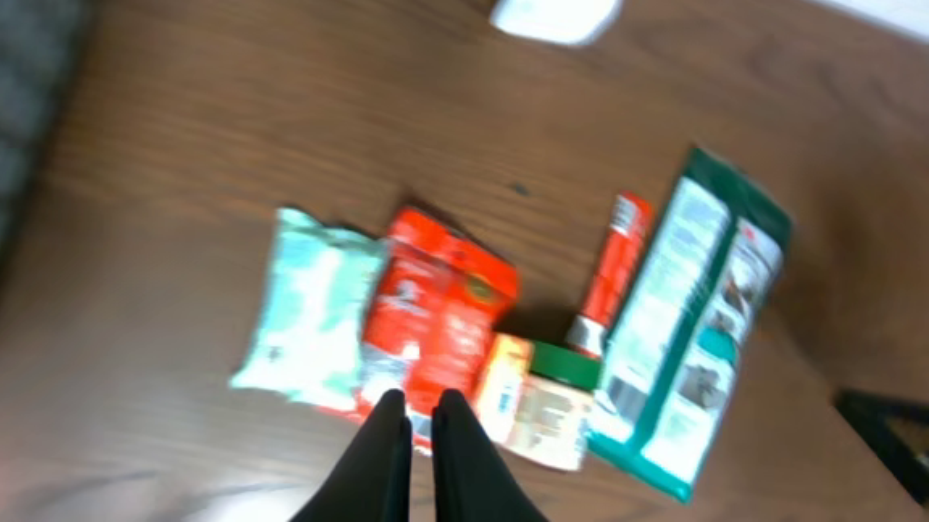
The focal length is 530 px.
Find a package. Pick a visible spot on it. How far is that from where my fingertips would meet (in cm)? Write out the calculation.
Where the fingertips would meet: at (411, 417), depth ≈ 9.5 cm
Package: at (712, 263), depth ≈ 48.0 cm
Ahead = object depth - fingertip depth = 48.0 - 9.5 = 38.5 cm
Right of the fingertips ≈ 27.3 cm
Down from the fingertips ≈ -0.5 cm
Total distance = √(ahead² + right² + down²) = √(38.5² + 27.3² + (-0.5)²) = 47.2 cm
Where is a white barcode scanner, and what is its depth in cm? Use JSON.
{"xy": [558, 7], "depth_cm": 42.1}
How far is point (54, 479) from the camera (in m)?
0.346
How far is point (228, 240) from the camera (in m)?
0.386
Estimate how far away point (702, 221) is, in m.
0.487
